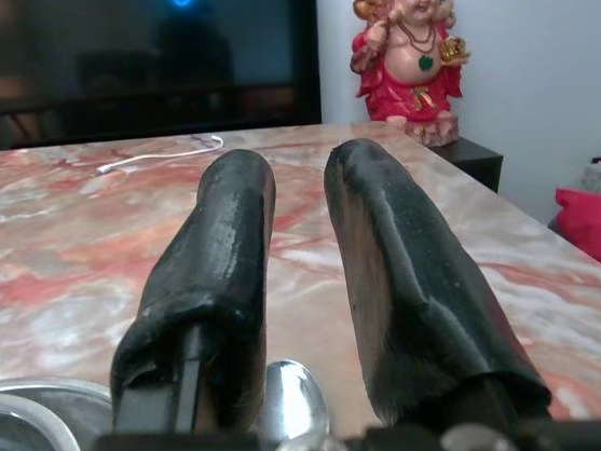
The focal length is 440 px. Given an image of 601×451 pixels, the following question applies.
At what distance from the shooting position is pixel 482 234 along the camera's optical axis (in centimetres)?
41.7

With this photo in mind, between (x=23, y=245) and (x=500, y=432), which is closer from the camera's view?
(x=500, y=432)

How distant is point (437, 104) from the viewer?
1.31 metres

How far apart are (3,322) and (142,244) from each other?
0.454 ft

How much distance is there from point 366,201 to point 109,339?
276 millimetres

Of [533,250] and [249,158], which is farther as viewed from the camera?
[533,250]

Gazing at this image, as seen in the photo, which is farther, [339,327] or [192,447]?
[339,327]

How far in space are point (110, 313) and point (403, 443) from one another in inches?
12.27

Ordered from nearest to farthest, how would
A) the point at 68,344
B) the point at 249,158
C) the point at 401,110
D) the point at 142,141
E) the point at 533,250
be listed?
the point at 249,158 → the point at 68,344 → the point at 533,250 → the point at 142,141 → the point at 401,110

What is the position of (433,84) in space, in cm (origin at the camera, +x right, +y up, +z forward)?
(39.1, 41.6, 129.3)

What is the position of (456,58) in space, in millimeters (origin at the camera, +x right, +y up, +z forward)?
(439, 468, 1231)

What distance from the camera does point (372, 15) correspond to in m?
1.24

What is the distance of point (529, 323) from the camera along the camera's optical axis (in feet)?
0.97

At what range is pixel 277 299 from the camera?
0.33m

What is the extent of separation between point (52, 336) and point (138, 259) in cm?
11.2

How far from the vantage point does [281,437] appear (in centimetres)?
20.6

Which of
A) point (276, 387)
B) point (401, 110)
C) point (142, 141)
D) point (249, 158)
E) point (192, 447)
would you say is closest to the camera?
point (192, 447)

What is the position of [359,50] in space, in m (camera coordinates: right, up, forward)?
(0.162, 0.482, 1.201)

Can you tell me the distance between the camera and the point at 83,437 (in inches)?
7.19

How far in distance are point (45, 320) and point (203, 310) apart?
311 millimetres

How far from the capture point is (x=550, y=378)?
25.2 cm

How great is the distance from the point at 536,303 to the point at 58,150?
33.02 inches

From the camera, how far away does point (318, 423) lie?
0.21 meters
